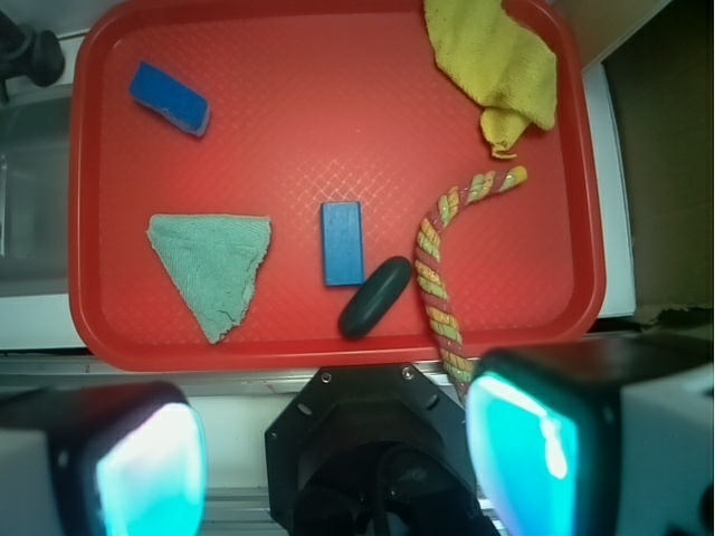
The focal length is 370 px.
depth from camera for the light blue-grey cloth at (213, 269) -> 27.5 cm
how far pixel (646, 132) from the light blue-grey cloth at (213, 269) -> 36.3 cm
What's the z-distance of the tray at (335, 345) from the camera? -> 27.5 cm
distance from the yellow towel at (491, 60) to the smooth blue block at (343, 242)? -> 19.4 cm
